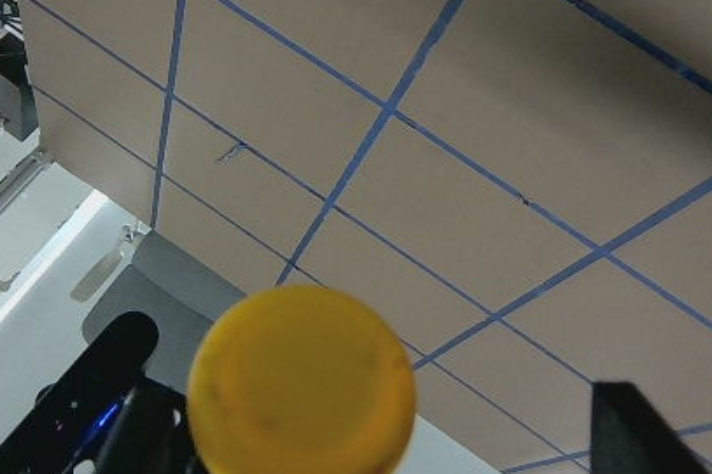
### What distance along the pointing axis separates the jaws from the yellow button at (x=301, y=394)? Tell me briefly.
5.4 cm more.

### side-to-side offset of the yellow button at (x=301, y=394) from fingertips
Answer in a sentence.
It comes to 1.7 cm to the left.

